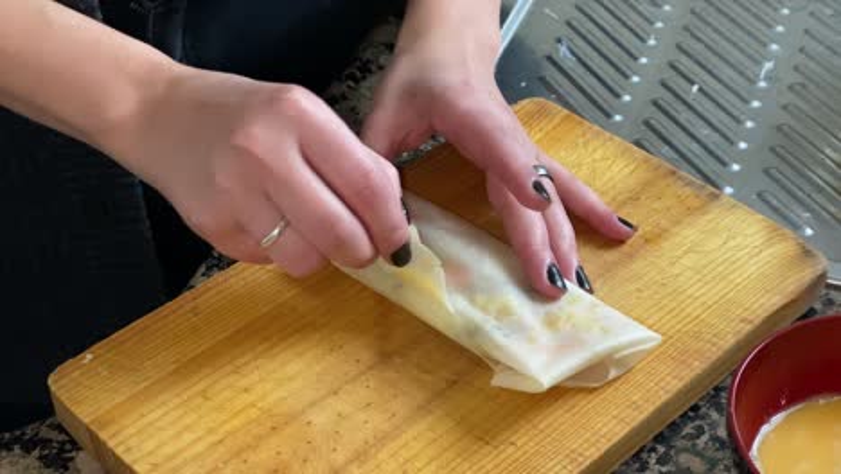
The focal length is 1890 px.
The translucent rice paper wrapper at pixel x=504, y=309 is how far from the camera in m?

About 0.882 metres.

